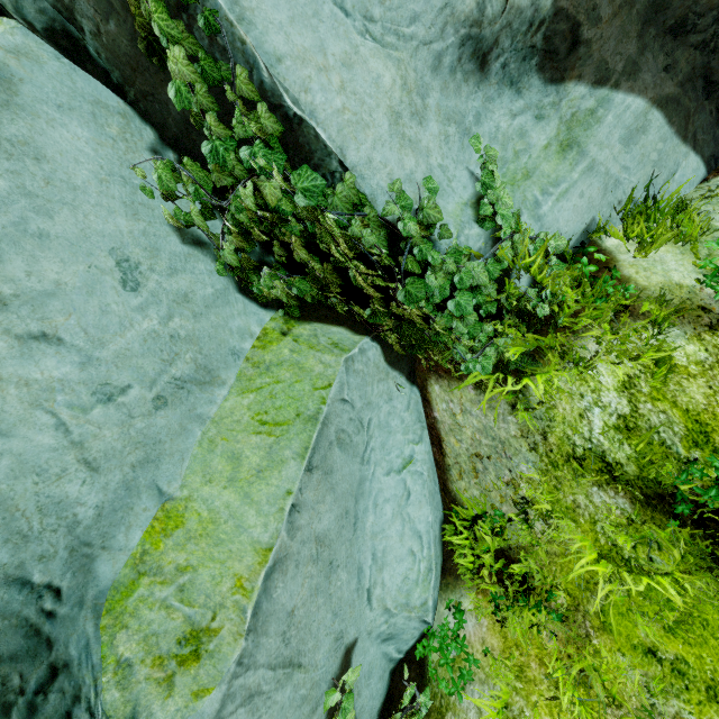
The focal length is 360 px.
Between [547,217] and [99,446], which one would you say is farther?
[547,217]

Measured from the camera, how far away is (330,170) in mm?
2281

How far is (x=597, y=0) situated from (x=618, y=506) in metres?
3.55

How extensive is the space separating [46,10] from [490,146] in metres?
2.81

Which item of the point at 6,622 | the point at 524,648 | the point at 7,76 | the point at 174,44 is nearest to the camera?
the point at 6,622

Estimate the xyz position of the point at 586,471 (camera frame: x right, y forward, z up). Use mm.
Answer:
(1756, 2775, -863)

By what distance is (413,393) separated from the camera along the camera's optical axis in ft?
11.1

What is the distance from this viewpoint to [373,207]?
230cm

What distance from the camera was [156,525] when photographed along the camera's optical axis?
84.5 inches

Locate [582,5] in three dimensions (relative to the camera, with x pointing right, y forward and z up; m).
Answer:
(1.51, 2.44, 2.40)

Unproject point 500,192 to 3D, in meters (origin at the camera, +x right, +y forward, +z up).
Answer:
(1.04, 2.66, 1.24)

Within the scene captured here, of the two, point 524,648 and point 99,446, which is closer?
point 99,446

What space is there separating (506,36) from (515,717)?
15.5 ft

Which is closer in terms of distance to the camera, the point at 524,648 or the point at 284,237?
the point at 284,237

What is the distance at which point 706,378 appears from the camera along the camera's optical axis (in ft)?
8.48

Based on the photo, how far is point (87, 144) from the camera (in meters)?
2.22

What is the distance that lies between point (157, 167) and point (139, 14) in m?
0.71

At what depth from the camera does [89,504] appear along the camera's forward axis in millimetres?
1949

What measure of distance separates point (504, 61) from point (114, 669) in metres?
4.42

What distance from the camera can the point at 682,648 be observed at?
7.56 feet

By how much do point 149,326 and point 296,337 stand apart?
40.0 inches

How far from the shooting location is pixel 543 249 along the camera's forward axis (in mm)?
2410

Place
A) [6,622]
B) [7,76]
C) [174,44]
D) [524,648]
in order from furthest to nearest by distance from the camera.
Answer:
1. [524,648]
2. [7,76]
3. [174,44]
4. [6,622]
